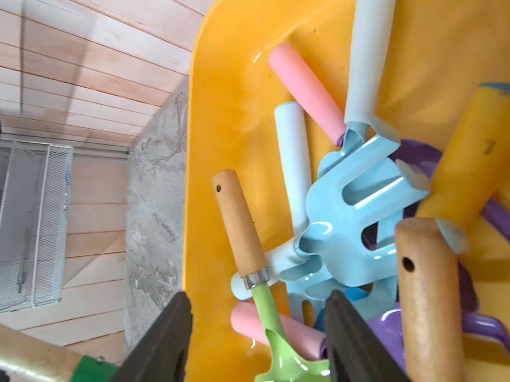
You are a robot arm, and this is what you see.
fingertip-to-pink handle @ (248, 323) lateral offset: 0.011 m left
pre-approach gripper alignment for the yellow handle @ (482, 150): 0.096 m right; 0.037 m up
TCP to the yellow handle @ (482, 150) along tool axis: 0.044 m
the pink handle @ (248, 323) up/down from approach axis (gripper frame): 0.136 m down
tool tip to the pink handle @ (248, 323) along axis: 0.083 m
